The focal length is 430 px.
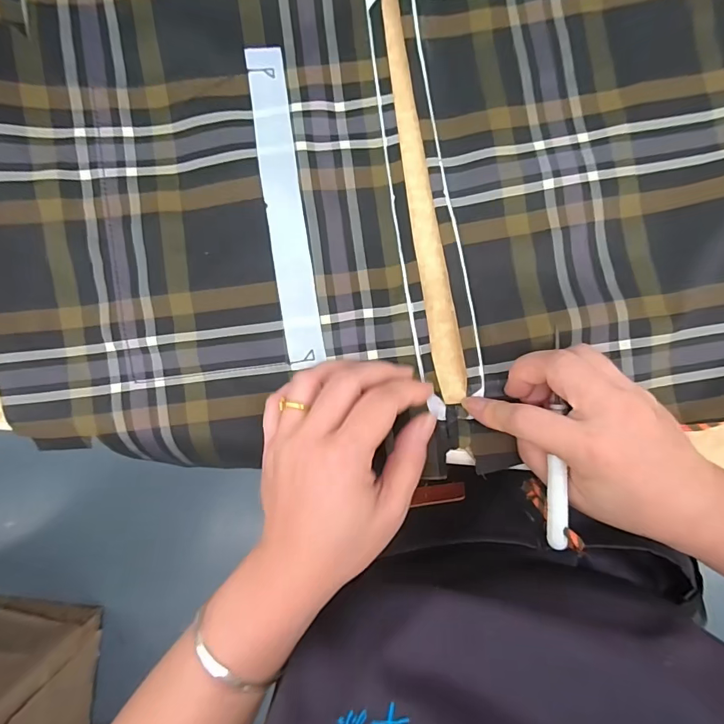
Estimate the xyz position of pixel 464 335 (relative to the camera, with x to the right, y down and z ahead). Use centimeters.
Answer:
(6.4, -1.7, 27.0)

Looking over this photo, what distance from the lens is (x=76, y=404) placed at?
0.275 m

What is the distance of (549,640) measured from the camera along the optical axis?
0.197m

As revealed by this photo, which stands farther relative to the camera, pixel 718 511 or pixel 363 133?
pixel 363 133

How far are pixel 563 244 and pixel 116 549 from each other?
1.458 metres

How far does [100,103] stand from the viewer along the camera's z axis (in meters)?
0.276

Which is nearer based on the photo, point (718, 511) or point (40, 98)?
point (718, 511)

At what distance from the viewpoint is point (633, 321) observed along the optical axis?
0.877 ft

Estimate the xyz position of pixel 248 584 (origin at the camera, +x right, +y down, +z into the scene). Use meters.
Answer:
(-0.062, 0.120, 0.231)

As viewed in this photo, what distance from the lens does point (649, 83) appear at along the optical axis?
10.99 inches

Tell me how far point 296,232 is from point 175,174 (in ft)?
0.296

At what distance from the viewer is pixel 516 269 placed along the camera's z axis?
27.8 cm

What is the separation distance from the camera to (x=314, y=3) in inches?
11.08

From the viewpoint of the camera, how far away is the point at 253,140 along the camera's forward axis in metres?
0.278

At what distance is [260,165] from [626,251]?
24.1cm

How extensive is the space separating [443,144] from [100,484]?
1.383m

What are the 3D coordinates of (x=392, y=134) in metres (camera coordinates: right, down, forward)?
(0.020, -0.150, 0.282)

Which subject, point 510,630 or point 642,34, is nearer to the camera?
point 510,630

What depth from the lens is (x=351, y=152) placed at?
281 mm

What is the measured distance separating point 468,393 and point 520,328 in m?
0.053

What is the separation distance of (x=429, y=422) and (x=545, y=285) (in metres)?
0.120
